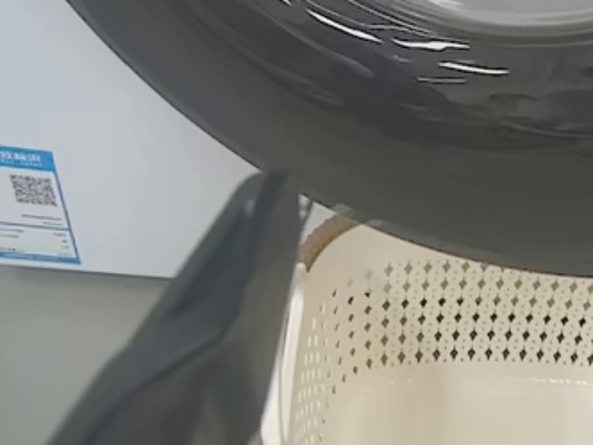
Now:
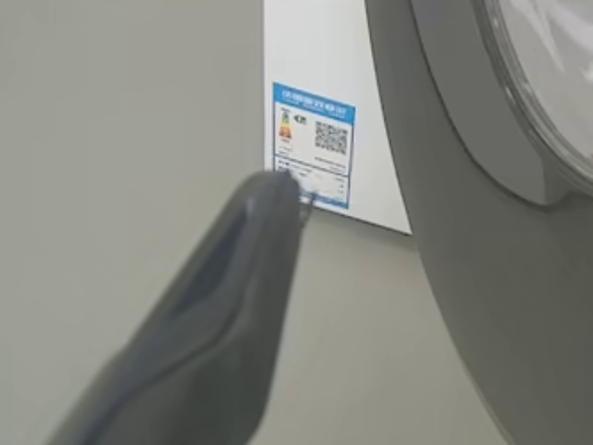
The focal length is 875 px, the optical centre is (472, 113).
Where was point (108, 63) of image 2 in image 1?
out of view
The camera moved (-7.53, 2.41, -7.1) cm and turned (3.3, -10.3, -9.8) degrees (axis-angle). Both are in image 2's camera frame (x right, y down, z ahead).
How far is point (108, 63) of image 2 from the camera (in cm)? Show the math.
Same point in image 1: out of view, so can't triangulate
Estimated depth ≈ 83.0 cm
